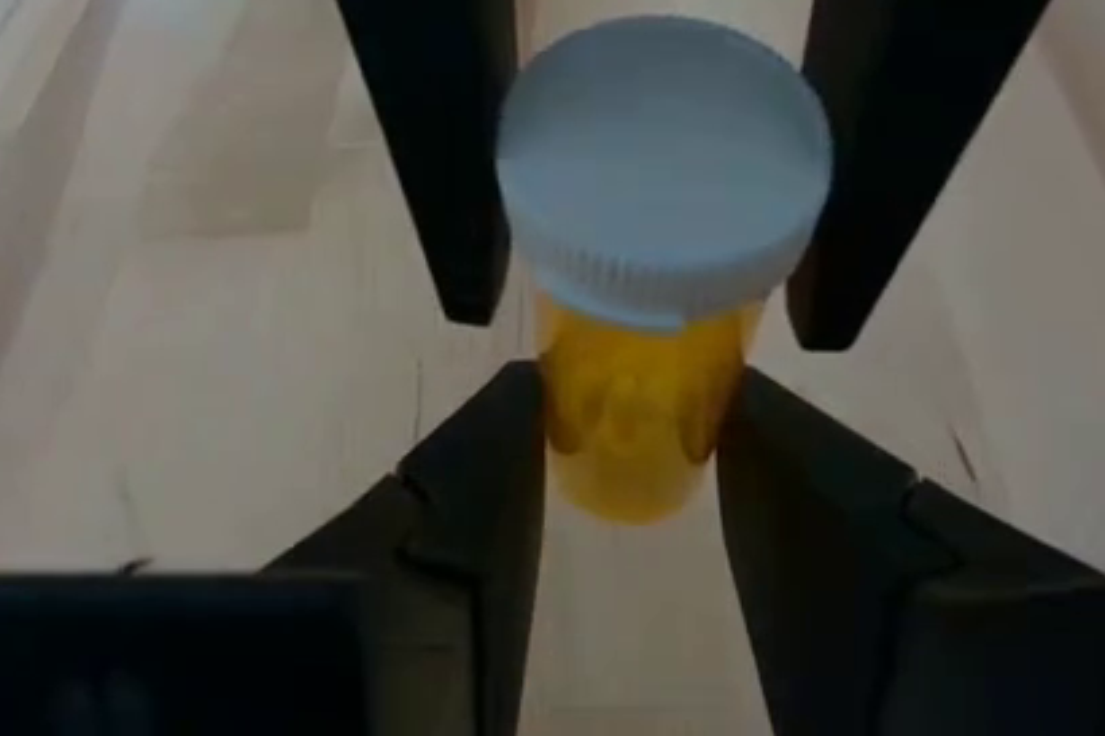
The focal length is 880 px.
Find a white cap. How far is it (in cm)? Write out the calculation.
Pixel: (664, 125)
Endpoints: (499, 172), (828, 172)
Apparent size = 828 - 499 = 329 px
Actual size ≈ 2.5 cm
Depth = focal length × actual size / apparent size = 880 × 2.5 / 329 = 6.7 cm
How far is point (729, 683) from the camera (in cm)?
13.7
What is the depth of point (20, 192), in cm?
22.9
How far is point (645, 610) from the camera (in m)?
0.145
